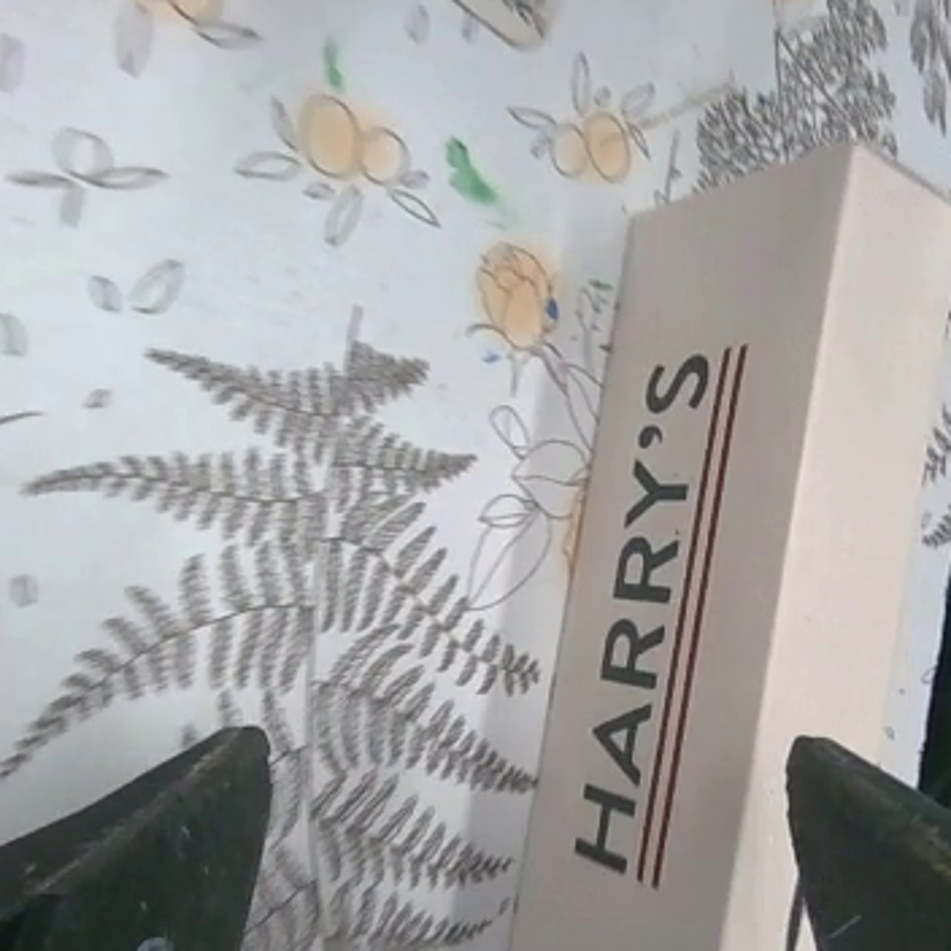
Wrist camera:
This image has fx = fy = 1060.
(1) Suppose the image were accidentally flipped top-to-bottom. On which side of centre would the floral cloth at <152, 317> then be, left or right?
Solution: Left.
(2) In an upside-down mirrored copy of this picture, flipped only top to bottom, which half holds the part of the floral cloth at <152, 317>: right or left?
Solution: Left.
